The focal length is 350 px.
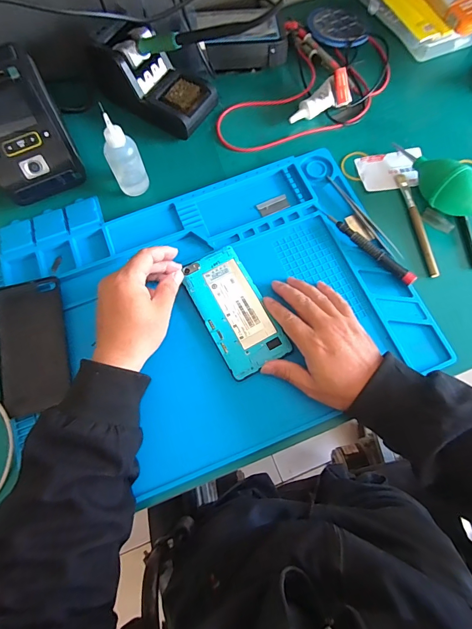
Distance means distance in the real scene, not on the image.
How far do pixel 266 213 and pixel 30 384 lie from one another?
12.75 inches

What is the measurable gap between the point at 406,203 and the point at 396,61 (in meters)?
0.236

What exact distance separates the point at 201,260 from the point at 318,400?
19.6 cm

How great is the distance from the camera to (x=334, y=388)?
0.329 m

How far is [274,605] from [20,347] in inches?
12.93

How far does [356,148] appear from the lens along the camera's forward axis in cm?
45.9

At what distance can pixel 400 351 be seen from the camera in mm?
375

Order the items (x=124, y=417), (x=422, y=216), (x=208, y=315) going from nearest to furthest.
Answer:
(x=124, y=417) < (x=208, y=315) < (x=422, y=216)

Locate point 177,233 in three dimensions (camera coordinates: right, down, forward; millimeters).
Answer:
(-70, -96, 421)

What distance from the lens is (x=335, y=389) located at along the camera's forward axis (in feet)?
1.080

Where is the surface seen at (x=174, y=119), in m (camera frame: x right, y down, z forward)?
(-0.077, -0.245, 0.444)

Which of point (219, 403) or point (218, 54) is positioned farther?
point (218, 54)

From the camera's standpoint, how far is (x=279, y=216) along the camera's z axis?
0.429 m

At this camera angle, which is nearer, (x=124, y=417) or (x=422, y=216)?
(x=124, y=417)

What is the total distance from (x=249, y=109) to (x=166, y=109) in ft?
0.367

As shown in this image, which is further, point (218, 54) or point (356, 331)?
point (218, 54)

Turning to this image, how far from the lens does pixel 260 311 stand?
385 mm

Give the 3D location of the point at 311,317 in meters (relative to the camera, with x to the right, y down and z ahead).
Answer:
(0.075, 0.002, 0.353)

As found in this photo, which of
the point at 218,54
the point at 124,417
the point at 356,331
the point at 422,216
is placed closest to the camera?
the point at 124,417

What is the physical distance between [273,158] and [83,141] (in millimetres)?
253

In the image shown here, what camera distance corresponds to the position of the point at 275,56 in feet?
1.550

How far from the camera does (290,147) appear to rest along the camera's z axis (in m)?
0.466

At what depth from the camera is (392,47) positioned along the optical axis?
49.6cm
